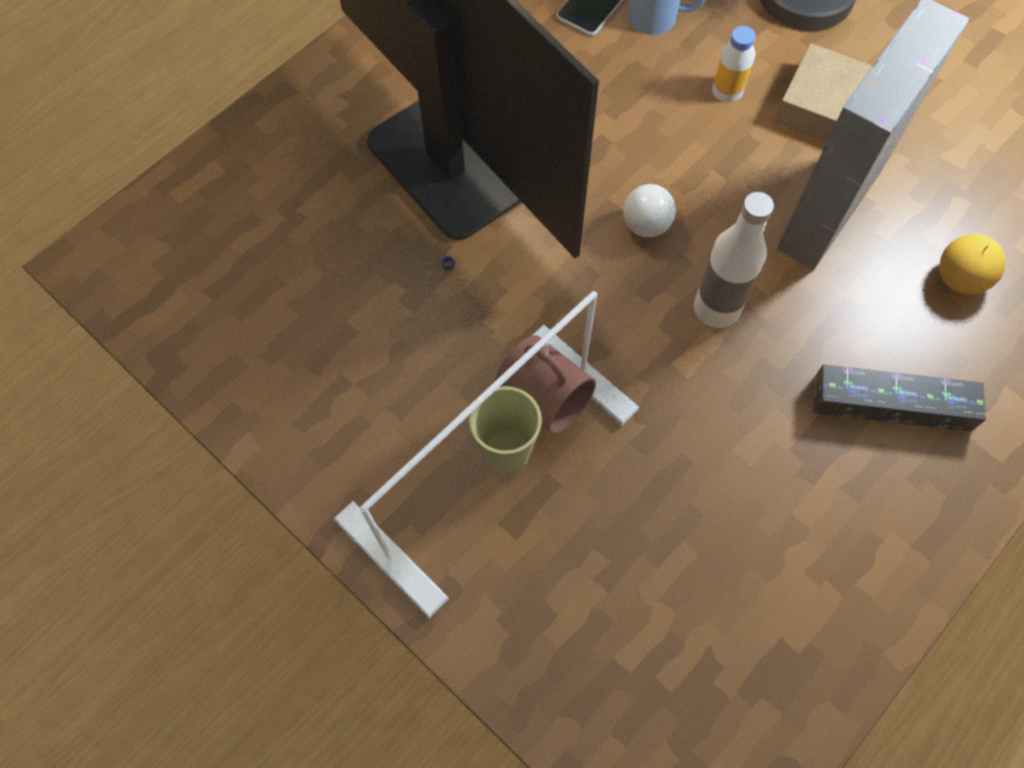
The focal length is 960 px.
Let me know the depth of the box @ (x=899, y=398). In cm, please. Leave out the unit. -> 113.0
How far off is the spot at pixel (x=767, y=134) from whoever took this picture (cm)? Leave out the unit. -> 133.1
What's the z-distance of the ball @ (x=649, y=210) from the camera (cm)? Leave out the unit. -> 121.0
